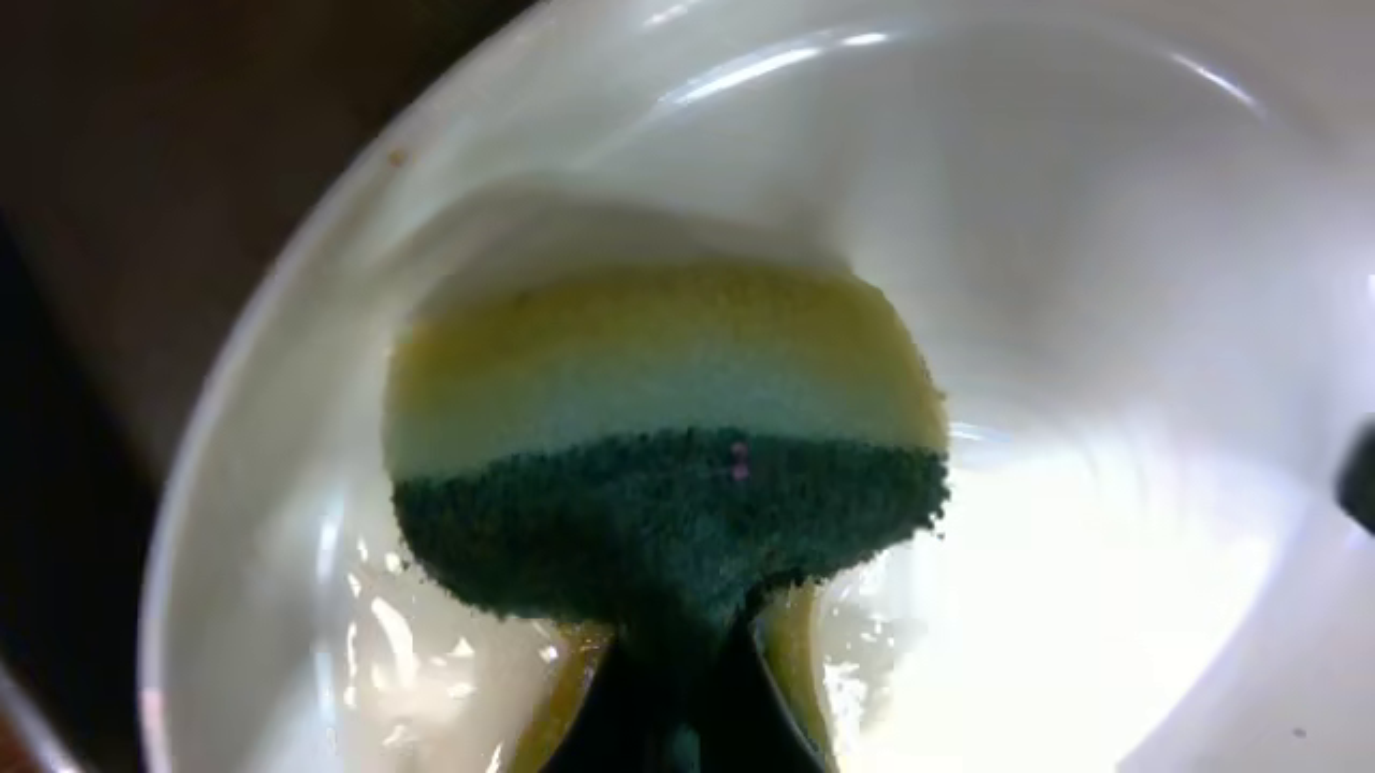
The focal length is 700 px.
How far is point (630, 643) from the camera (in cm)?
7.8
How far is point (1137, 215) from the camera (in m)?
0.094
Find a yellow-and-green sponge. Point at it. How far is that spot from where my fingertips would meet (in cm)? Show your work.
Where the fingertips would meet: at (683, 634), depth ≈ 9.5 cm
Yellow-and-green sponge: at (669, 439), depth ≈ 8.1 cm
Forward = object depth − fingertip depth = 8.1 − 9.5 = -1.4 cm
Right of the fingertips ≈ -0.1 cm
Down from the fingertips ≈ -2.8 cm
Distance = √(forward² + right² + down²) = √((-1.4)² + (-0.1)² + (-2.8)²) = 3.1 cm
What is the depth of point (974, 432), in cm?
10.3
